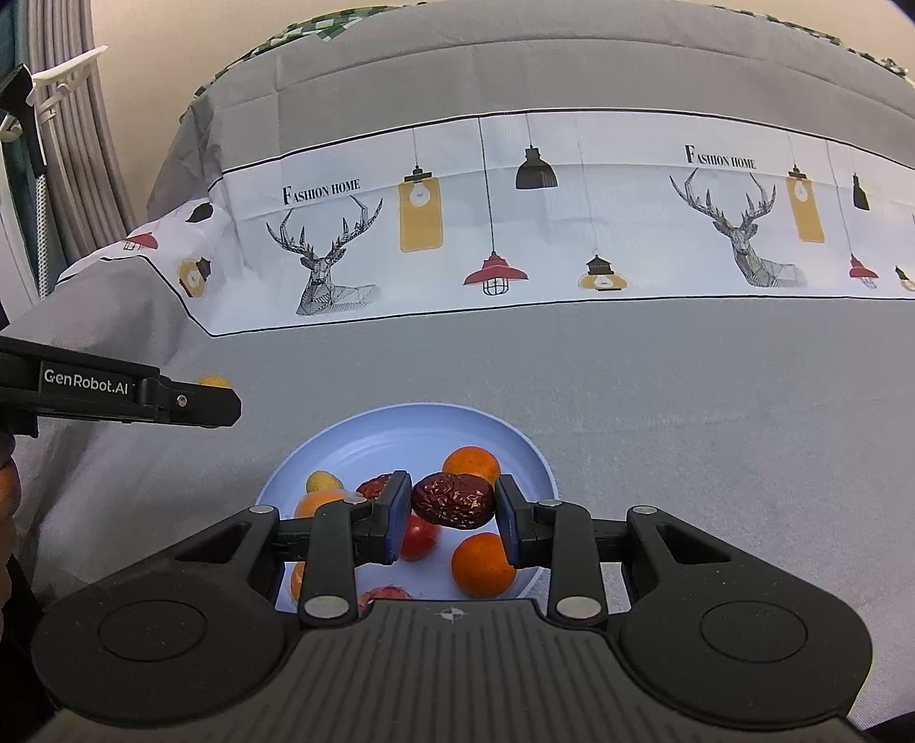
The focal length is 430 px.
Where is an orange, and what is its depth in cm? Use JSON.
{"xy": [468, 460], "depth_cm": 27.2}
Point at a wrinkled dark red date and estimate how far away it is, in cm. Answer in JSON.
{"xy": [458, 501], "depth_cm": 13.4}
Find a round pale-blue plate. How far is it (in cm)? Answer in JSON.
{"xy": [411, 437], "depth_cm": 32.9}
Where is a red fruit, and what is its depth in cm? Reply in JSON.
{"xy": [421, 538], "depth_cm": 24.0}
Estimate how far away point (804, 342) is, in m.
0.357
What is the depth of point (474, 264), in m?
0.555
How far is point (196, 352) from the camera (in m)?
0.521
